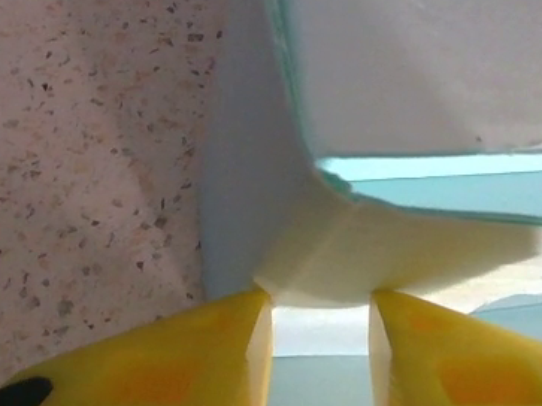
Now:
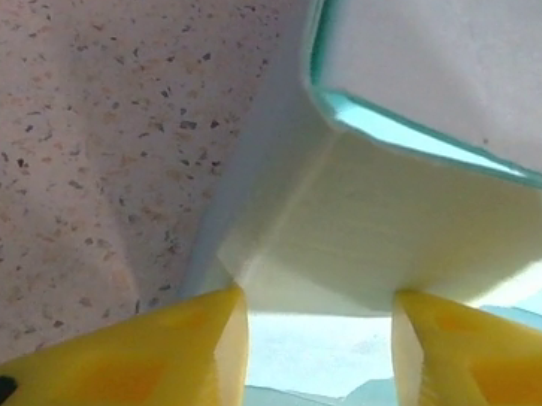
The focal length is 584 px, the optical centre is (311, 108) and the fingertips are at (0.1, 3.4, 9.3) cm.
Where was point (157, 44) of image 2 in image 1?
out of view
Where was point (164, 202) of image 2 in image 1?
[179, 111]
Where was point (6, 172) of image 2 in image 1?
[34, 96]
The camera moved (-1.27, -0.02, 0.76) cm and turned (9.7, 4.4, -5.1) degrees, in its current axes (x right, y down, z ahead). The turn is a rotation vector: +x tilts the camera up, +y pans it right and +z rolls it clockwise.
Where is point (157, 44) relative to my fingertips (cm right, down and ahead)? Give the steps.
Match in image 1: out of view, so can't triangulate
Depth by eye ≈ 18.4 cm
Right of the camera = (x - centre x) × depth / focal length = (157 - 311) × 18.4 / 584 = -4.9 cm
Down from the camera = (y - centre y) × depth / focal length = (44 - 108) × 18.4 / 584 = -2.0 cm
Offset = (right, down, depth) - fingertips = (-4.9, -2.0, 18.4) - (0.1, 3.4, 9.3) = (-5.0, -5.4, 9.1) cm
Is that point where the fingertips would close? no
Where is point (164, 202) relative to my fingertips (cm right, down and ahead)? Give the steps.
Match in image 1: (179, 111)
Lens distortion: small
Corrected for the turn = (179, 111) rotated by (-9.7, -4.4, 5.1) degrees = (124, 198)
Shift in x = 124 - 164 = -40 px
Pixels from centre = 124 - 311 = -187 px
Depth = (focal length × move right - pixels from centre × move ahead) / shift = (584 × (-1.27) - (-187) × 0.76) / (-40) = (-741.68 - (-142.12)) / (-40) = -599.56 / (-40) = 15.0 cm
Right of the camera = (x - centre x) × depth / focal length = (164 - 311) × 15.0 / 584 = -3.8 cm
Down from the camera = (y - centre y) × depth / focal length = (202 - 108) × 15.0 / 584 = 2.4 cm
Offset = (right, down, depth) - fingertips = (-3.8, 2.4, 15.0) - (0.1, 3.4, 9.3) = (-3.9, -1.0, 5.7) cm
Is that point where the fingertips would close? no
